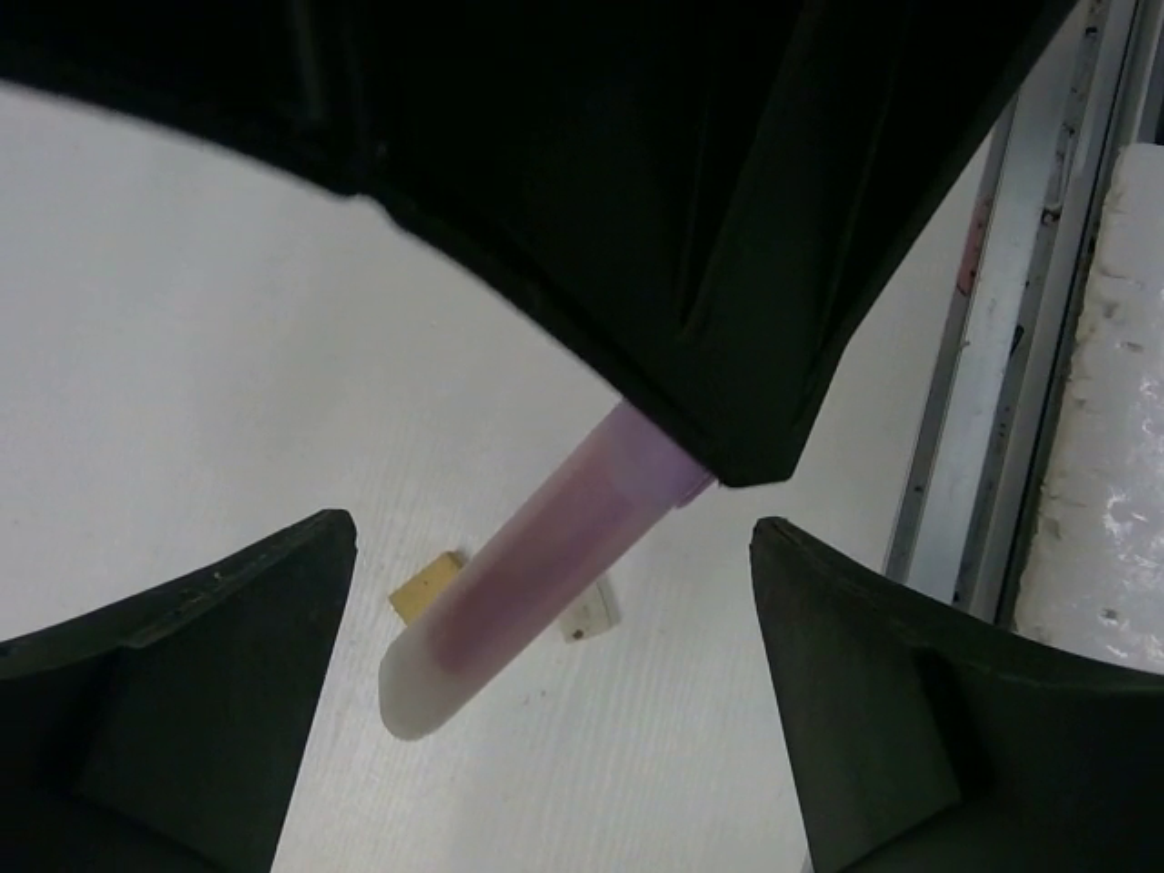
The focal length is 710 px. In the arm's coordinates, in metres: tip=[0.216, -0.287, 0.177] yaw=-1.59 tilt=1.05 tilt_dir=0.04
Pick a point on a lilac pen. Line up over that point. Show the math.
Lilac pen: pixel (628, 473)
Going straight down, the gripper lands at: (548, 528)
Offset right in the picture ≈ 0.017 m
Offset up in the picture ≈ 0.008 m
Picture right, in the arm's axes = (cos(yaw), sin(yaw)) = (cos(-1.59), sin(-1.59)) = (-0.019, -1.000)
Picture up, in the arm's axes = (-sin(yaw), cos(yaw)) = (1.000, -0.019)
Move = offset right × picture right + offset up × picture up = 0.017 × (-0.019, -1.000) + 0.008 × (1.000, -0.019) = (0.008, -0.017) m
Target = tip + move = (0.216, -0.287) + (0.008, -0.017) = (0.224, -0.304) m
Distance to move = √(0.008² + (-0.017)²) = 0.019 m
Already lined up (within 0.02 m)? 0.019 < 0.02, so yes
